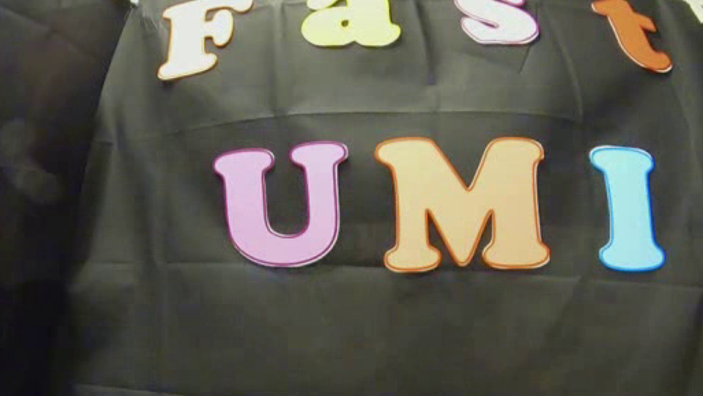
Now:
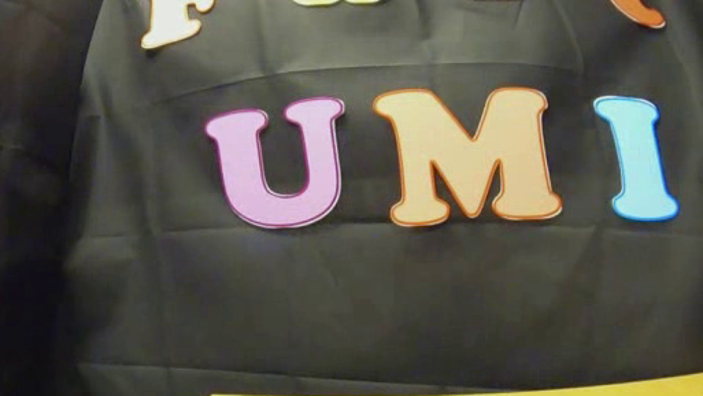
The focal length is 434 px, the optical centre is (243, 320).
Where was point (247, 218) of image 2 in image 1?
[248, 255]
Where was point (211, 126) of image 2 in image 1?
[219, 163]
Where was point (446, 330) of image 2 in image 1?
[430, 372]
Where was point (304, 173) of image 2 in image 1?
[305, 215]
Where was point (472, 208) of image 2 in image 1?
[462, 257]
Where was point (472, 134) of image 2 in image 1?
[467, 184]
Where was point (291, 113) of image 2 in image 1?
[296, 155]
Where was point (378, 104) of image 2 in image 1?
[380, 151]
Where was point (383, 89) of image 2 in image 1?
[386, 136]
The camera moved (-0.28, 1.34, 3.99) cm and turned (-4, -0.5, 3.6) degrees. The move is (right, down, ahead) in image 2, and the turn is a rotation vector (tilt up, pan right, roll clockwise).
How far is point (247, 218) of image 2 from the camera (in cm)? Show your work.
Same point in image 1: (248, 255)
Lens distortion: too large to triangulate
Depth by eye ≈ 89.8 cm
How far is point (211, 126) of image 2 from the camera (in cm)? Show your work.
Same point in image 1: (219, 163)
Lens distortion: too large to triangulate
Depth by eye ≈ 88.1 cm
